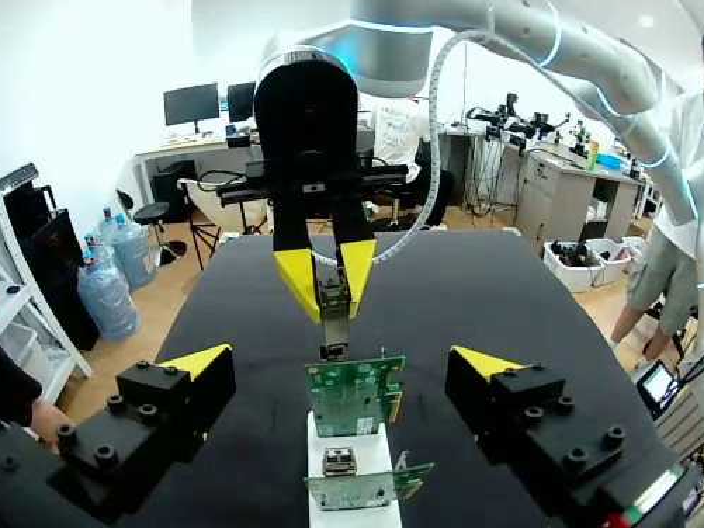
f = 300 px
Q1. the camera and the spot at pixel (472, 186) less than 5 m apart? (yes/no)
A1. Yes.

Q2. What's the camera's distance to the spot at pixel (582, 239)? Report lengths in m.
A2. 1.71

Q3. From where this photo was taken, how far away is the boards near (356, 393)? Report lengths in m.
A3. 0.20

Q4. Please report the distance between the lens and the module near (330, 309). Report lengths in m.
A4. 0.18

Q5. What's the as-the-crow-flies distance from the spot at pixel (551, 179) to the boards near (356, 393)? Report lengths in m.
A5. 1.91

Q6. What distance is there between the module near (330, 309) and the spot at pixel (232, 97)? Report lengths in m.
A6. 2.66

